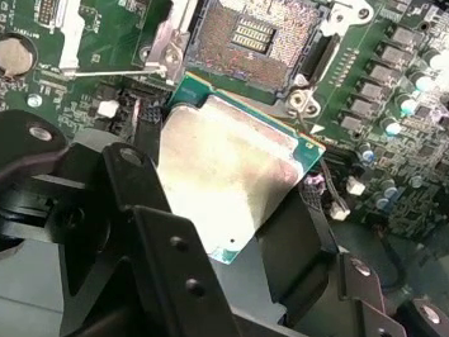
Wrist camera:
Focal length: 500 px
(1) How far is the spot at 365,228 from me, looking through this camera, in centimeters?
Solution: 33.0 centimeters
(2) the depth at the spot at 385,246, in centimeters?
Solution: 31.9 centimeters
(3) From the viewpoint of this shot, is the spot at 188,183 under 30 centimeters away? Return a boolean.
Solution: true
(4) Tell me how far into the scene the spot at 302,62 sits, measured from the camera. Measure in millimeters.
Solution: 266 millimeters
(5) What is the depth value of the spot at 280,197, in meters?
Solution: 0.152 meters
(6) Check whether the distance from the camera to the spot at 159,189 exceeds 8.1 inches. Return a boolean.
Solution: false
